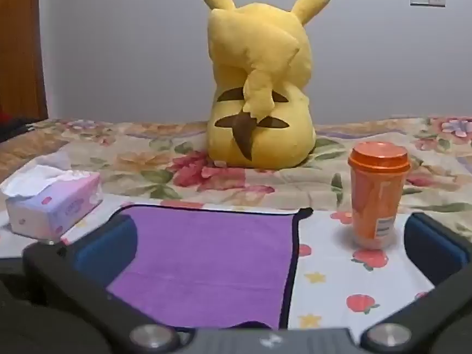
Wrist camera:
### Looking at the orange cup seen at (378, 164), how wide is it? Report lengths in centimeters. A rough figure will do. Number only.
6

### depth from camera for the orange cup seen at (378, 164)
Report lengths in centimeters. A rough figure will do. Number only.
49

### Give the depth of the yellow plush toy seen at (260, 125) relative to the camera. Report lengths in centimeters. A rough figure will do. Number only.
83

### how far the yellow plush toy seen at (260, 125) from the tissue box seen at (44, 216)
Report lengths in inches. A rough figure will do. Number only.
18

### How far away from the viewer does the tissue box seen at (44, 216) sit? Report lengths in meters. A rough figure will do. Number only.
0.50

